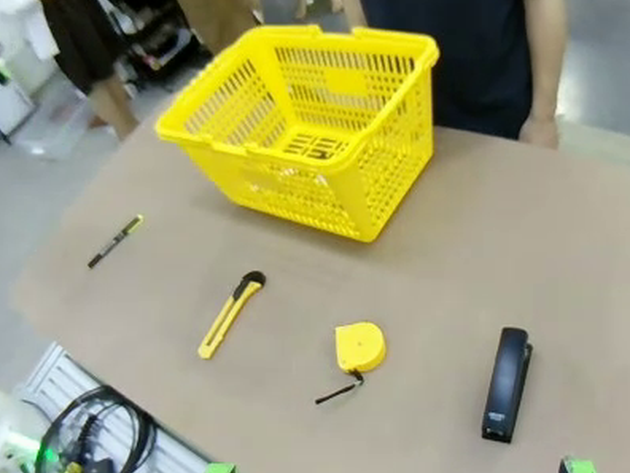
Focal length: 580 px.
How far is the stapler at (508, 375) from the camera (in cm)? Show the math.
Real size ~ 11.8 cm
Edge pixels: (495, 439), (519, 329)
Apparent size = sqrt((519 - 495)**2 + (439 - 329)**2) = 113 px
Distance = focal length * real size / apparent size = 580 * 11.8 / 113 = 60.6 cm
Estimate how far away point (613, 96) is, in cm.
217.3
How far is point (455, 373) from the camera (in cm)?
65.4
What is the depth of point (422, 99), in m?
0.732
